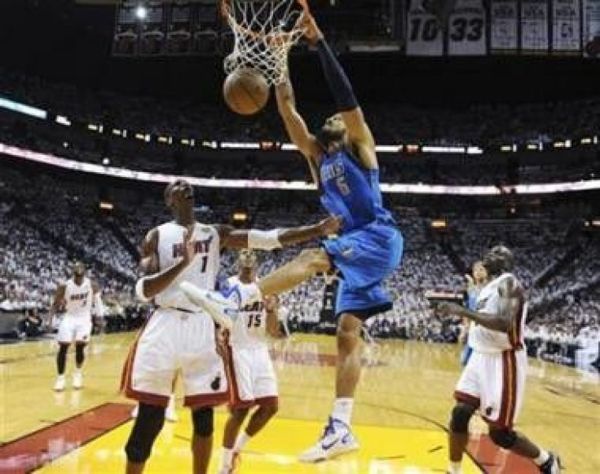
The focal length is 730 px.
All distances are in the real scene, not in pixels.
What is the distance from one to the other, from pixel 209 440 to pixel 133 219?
29784mm

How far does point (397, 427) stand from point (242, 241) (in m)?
4.67

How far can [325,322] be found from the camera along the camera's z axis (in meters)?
27.5

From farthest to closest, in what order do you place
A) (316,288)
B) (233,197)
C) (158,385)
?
1. (233,197)
2. (316,288)
3. (158,385)

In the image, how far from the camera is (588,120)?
30484mm

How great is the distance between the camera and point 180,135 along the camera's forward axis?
34.2 meters

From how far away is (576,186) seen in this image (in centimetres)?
2966

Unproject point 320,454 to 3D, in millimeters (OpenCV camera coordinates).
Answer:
(116, 1216, 4078)

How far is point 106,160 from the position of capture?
3269 cm

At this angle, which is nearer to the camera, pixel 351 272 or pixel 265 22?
pixel 351 272

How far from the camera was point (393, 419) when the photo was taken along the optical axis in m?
8.83

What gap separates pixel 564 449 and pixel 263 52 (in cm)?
511

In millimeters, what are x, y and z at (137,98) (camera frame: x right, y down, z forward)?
(-7622, -6495, 34219)

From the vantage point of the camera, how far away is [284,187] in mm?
33531

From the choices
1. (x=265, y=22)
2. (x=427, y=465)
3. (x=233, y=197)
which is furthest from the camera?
(x=233, y=197)

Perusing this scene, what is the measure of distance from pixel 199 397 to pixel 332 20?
9.37m

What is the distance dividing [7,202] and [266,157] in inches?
481

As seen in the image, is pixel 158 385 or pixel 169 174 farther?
pixel 169 174

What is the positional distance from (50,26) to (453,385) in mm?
21072

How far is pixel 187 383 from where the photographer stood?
4340 millimetres

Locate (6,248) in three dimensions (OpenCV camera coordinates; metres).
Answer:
(-10.06, 0.39, 24.98)

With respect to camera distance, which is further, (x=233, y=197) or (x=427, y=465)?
(x=233, y=197)

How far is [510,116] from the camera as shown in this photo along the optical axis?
33.3m
